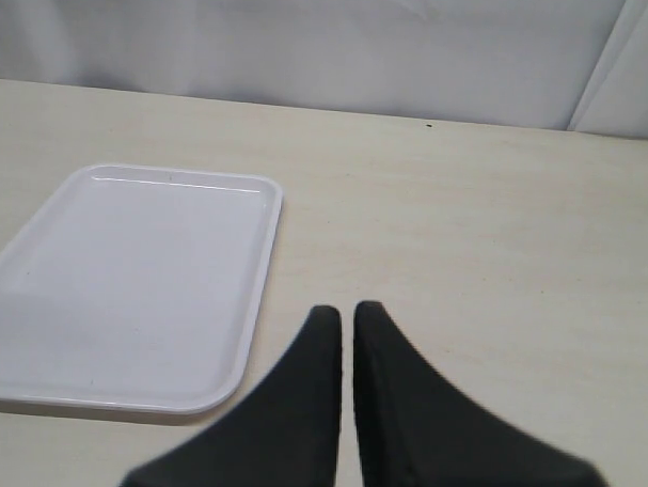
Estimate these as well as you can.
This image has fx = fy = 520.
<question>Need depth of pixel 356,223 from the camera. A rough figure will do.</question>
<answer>Approximately 49 centimeters.</answer>
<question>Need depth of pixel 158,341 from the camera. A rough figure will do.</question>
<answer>Approximately 37 centimeters.</answer>
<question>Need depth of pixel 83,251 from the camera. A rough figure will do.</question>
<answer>Approximately 43 centimeters.</answer>
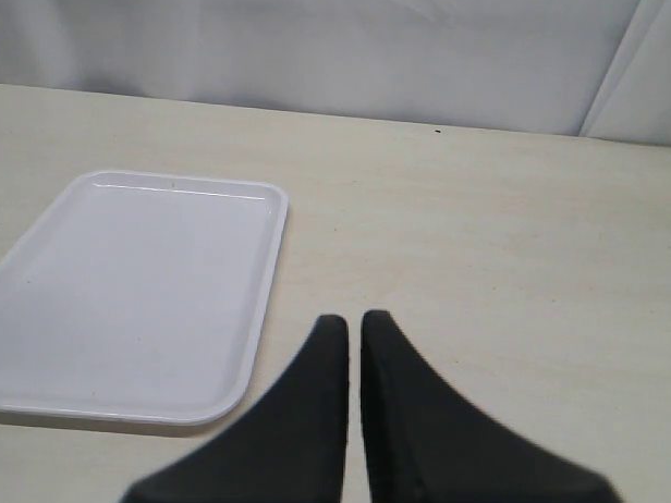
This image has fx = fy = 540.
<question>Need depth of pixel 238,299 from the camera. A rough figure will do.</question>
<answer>Approximately 41 centimeters.</answer>
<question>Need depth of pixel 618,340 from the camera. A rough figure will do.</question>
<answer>Approximately 41 centimeters.</answer>
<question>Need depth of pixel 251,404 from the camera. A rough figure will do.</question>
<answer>Approximately 34 centimeters.</answer>
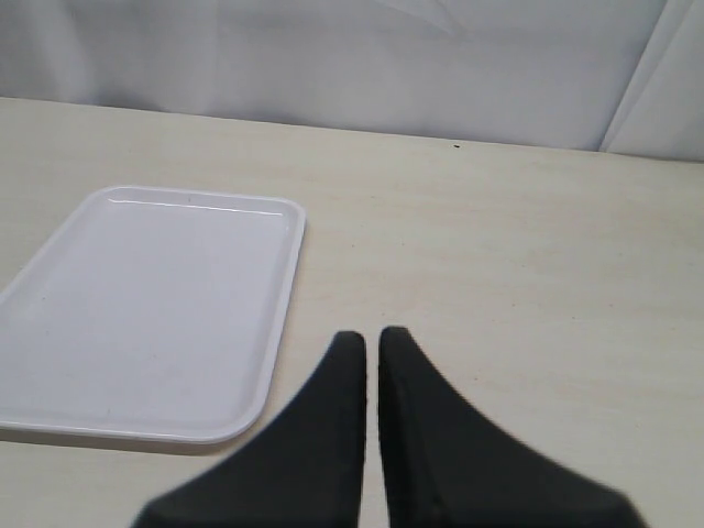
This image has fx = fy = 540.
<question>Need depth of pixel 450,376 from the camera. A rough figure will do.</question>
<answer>Approximately 37 centimeters.</answer>
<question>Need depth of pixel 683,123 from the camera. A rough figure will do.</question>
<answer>Approximately 65 centimeters.</answer>
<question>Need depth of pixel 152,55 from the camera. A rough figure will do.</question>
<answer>Approximately 68 centimeters.</answer>
